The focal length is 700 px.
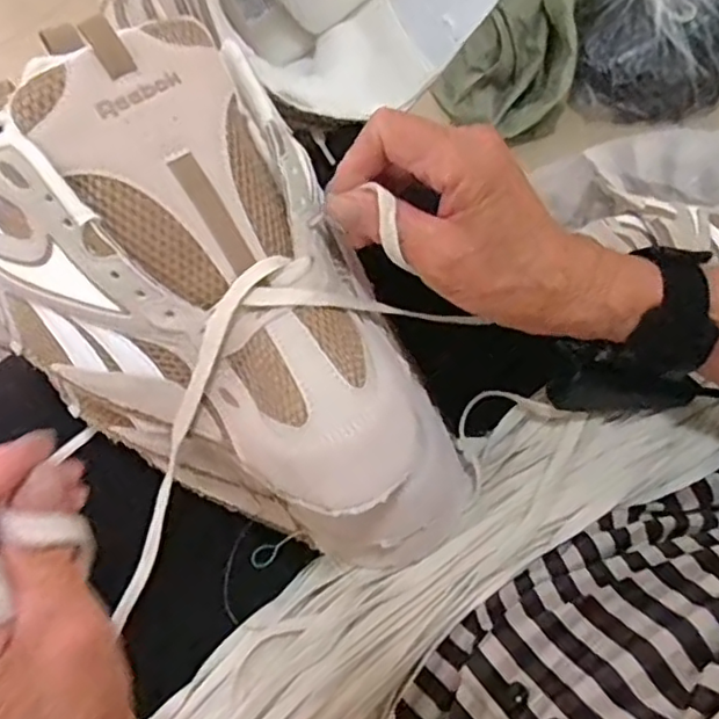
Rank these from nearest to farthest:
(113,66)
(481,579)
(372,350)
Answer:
(113,66) → (372,350) → (481,579)

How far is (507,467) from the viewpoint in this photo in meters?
0.393

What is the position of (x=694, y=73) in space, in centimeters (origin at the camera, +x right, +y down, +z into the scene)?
(46.2, -39.5, 93.3)

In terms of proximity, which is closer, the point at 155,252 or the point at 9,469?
the point at 9,469

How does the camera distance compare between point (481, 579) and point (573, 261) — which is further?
point (481, 579)

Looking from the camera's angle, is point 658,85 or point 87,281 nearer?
point 87,281

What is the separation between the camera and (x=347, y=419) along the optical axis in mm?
279

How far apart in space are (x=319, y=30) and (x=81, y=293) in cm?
26.3

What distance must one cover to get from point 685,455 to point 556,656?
138 millimetres

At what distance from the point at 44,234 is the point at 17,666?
6.03 inches

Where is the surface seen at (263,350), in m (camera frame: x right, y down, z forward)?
(-0.039, -0.004, 0.289)

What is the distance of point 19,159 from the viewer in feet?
0.861

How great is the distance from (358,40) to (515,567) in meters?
0.325

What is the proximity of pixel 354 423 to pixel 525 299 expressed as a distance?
0.089 m

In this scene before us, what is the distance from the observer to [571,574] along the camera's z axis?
1.070 feet

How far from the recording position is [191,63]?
11.08 inches

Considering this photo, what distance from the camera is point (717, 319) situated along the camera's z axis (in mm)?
308

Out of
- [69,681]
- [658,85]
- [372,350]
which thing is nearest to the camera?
[69,681]

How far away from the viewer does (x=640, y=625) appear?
0.936ft

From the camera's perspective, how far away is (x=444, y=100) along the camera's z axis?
3.523 feet

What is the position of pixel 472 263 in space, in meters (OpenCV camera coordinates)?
(0.046, -0.039, 0.281)

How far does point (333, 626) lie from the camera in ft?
1.196

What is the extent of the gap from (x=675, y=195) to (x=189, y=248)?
675 millimetres
